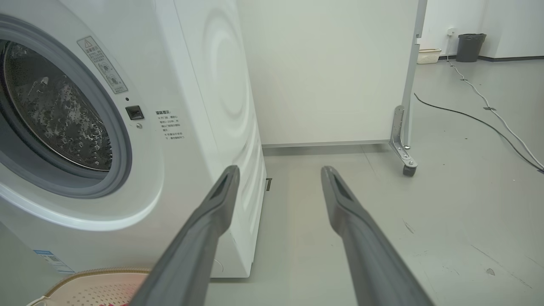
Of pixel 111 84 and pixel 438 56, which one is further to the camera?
pixel 438 56

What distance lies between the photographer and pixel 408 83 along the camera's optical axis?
75.4 cm

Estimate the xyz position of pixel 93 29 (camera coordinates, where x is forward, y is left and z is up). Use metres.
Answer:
(0.233, 0.206, 0.160)

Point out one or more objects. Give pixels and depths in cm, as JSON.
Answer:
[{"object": "dark bin", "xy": [471, 47], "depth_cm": 209.5}]

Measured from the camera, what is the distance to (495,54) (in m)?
2.05

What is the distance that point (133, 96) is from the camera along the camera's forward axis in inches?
11.42

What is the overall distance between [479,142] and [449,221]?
1.956 feet

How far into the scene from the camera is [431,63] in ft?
7.56

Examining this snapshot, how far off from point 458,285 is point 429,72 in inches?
89.41

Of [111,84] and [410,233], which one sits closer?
[111,84]

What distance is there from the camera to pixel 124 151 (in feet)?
1.11

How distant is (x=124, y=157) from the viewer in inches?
13.60

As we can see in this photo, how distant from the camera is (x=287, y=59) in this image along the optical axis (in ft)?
2.43

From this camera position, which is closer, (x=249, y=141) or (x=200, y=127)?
(x=200, y=127)

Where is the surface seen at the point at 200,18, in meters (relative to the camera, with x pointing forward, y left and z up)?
(0.332, 0.112, 0.240)

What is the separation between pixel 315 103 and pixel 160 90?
2.156ft

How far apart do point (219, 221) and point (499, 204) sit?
0.92 m

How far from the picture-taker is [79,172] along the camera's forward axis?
41.0 cm
